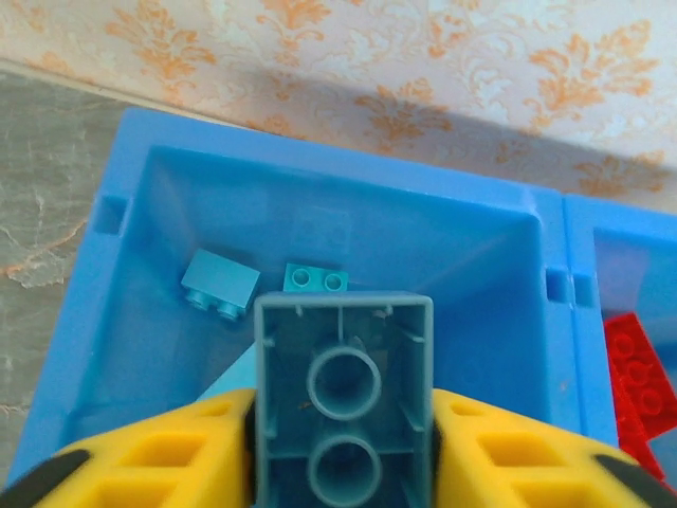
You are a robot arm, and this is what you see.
The distance between the lens and the red lego at pixel (635,365) is 23.3 centimeters.
Between the red lego at pixel (635,365) and the central wall at pixel (561,285), the distance is 14.3 centimeters.
By my estimate, point (222,49) is 22.2 centimeters from the camera.
Of the light blue lego at pixel (343,360) and the central wall at pixel (561,285), the one in front from the camera's view is the light blue lego.
The distance between the lens and the blue bin at pixel (138,319) is 13.5 centimeters.
